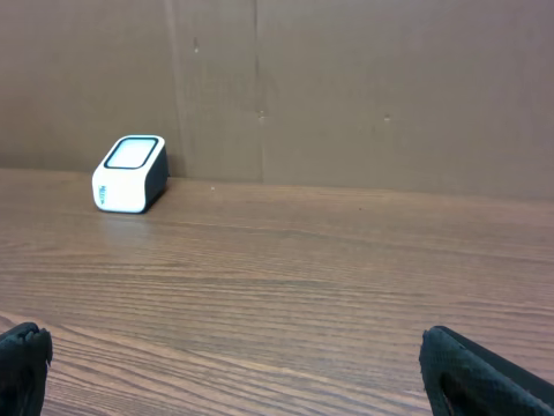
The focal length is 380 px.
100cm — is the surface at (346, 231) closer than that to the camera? yes
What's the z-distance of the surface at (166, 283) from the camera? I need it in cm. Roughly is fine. 41cm
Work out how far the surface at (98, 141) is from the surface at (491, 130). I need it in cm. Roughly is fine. 66cm
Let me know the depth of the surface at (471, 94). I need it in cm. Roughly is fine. 53cm
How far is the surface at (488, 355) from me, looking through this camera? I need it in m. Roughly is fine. 0.08m
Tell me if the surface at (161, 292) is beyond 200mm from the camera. yes
